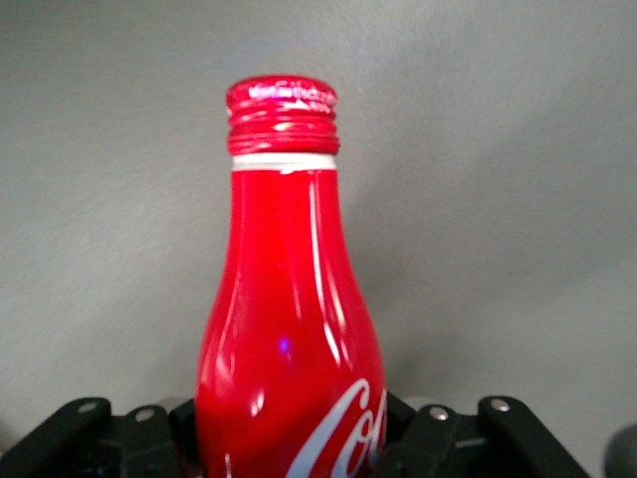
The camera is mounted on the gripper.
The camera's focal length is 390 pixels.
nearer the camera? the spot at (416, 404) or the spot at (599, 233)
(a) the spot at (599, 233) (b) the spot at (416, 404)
(b) the spot at (416, 404)
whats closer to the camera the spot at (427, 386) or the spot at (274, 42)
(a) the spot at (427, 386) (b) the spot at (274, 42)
(b) the spot at (274, 42)
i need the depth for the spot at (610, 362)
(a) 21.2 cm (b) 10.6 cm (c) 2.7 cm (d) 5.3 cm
(a) 21.2 cm
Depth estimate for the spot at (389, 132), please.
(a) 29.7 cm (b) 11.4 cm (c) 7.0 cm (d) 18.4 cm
(d) 18.4 cm
